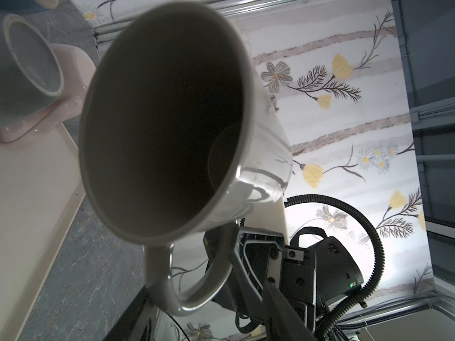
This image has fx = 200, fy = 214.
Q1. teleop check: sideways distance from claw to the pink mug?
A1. left: 19.6 cm

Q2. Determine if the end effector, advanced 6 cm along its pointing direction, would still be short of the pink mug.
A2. yes

